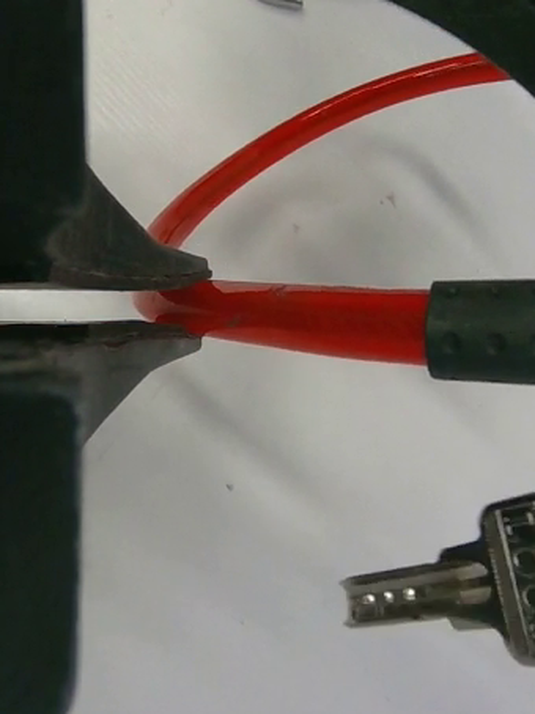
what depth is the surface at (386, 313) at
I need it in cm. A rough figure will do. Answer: ~11 centimetres
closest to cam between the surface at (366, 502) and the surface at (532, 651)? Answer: the surface at (532, 651)
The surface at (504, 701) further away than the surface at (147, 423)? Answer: yep
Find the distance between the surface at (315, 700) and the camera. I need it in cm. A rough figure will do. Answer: ~30 centimetres
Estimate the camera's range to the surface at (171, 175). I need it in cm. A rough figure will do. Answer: ~28 centimetres
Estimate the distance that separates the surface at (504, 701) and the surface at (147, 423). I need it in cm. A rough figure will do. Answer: ~25 centimetres
